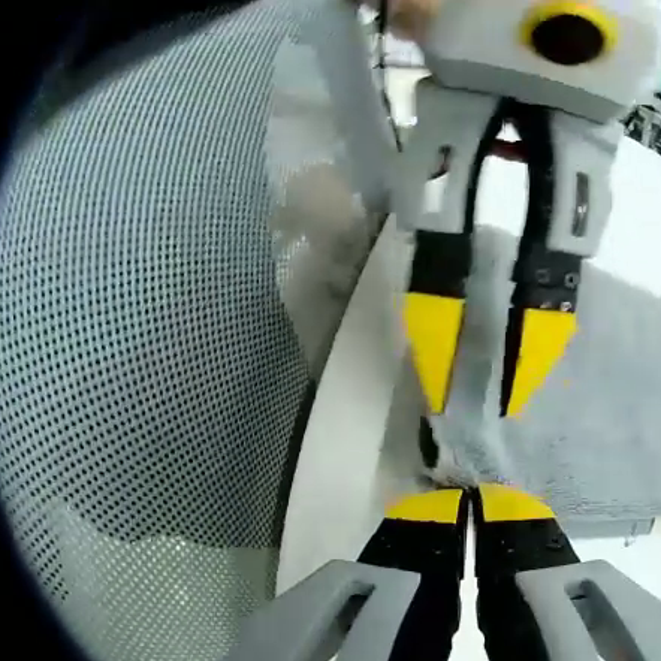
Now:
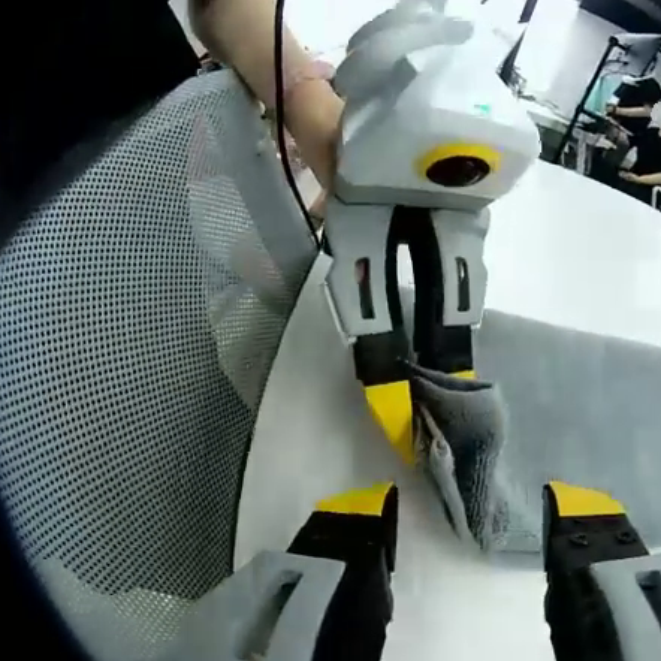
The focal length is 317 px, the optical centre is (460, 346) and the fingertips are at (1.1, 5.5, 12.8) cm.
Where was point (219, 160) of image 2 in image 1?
[308, 75]
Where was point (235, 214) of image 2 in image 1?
[320, 134]
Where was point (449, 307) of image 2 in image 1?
[559, 229]
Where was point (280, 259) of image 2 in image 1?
[360, 194]
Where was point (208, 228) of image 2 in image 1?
[290, 143]
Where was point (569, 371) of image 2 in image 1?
[650, 333]
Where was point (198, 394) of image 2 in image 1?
[254, 332]
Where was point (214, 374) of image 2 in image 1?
[273, 313]
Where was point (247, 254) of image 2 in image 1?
[327, 182]
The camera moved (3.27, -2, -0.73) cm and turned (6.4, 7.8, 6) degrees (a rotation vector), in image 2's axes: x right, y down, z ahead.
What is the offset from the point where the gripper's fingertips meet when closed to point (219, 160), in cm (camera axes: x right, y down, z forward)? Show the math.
In image 1: (308, 75)
Lens distortion: too large to triangulate
Estimated depth ≈ 14.3 cm
Right of the camera ≈ -16.9 cm
Down from the camera ≈ -13.0 cm
Offset = (right, down, depth) - fingertips = (-16.9, -13.0, 14.3) - (1.1, 5.5, 12.8) = (-18.0, -18.5, 1.5) cm
Is that point where the fingertips would close? no
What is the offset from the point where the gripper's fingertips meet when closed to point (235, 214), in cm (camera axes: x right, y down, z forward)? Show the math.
In image 1: (320, 134)
Lens distortion: too large to triangulate
Estimated depth ≈ 17.1 cm
Right of the camera ≈ -16.2 cm
Down from the camera ≈ -9.5 cm
Offset = (right, down, depth) - fingertips = (-16.2, -9.5, 17.1) - (1.1, 5.5, 12.8) = (-17.3, -15.0, 4.3) cm
Is that point where the fingertips would close? no
